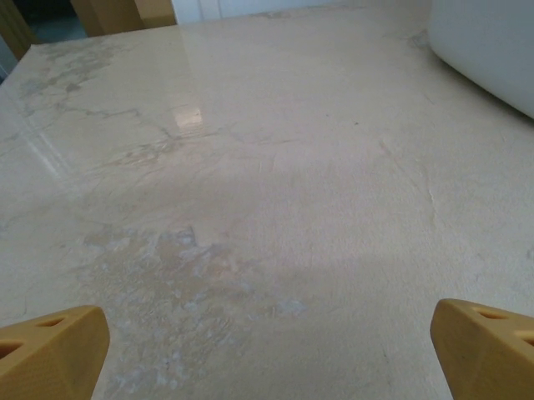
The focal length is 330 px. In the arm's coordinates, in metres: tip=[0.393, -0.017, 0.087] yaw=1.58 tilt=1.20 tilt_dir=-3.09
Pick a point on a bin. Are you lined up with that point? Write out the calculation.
Bin: at (491, 50)
Going straight down, the gripper lands at: (280, 380)
Offset right in the picture ≈ 0.156 m
Offset up in the picture ≈ 0.192 m
Picture right, in the arm's axes = (cos(yaw), sin(yaw)) = (cos(1.58), sin(1.58)) = (-0.009, 1.000)
Picture up, in the arm's axes = (-sin(yaw), cos(yaw)) = (-1.000, -0.009)
Move = offset right × picture right + offset up × picture up = 0.156 × (-0.009, 1.000) + 0.192 × (-1.000, -0.009) = (-0.193, 0.154) m
Goal = tip + move = (0.393, -0.017) + (-0.193, 0.154) = (0.200, 0.137) m
Length of the move = √((-0.193)² + 0.154²) = 0.247 m
Lined up (within 0.02 m)? 0.247 ≥ 0.02, so no
